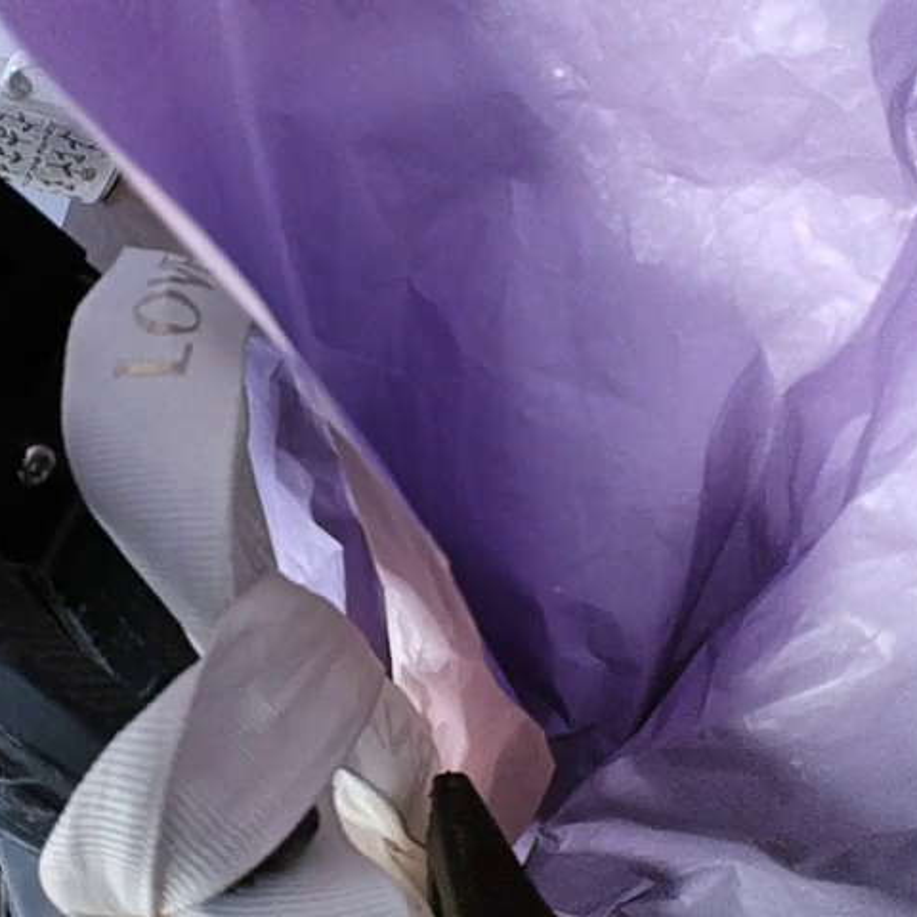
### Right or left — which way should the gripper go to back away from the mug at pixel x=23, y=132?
Right.

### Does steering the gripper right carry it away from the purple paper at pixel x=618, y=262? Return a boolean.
False

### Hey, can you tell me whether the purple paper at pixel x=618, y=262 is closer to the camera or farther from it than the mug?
Closer.

